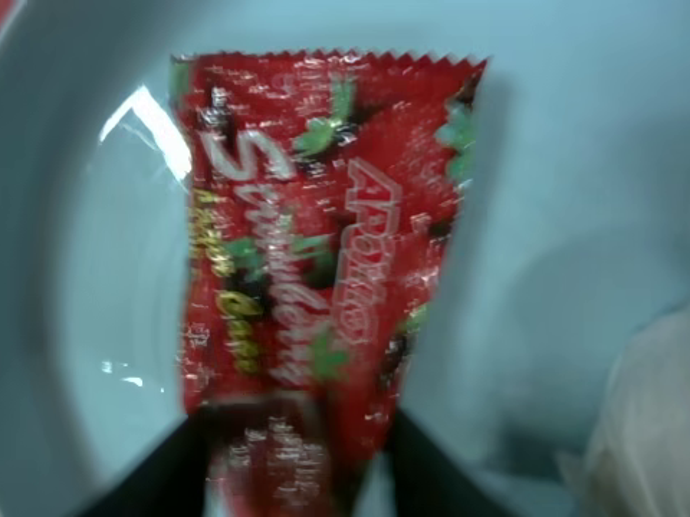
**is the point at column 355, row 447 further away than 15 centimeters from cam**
No

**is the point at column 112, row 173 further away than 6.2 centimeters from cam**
Yes

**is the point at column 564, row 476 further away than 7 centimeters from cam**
Yes

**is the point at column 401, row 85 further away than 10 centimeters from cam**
No

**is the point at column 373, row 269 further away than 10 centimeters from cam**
No

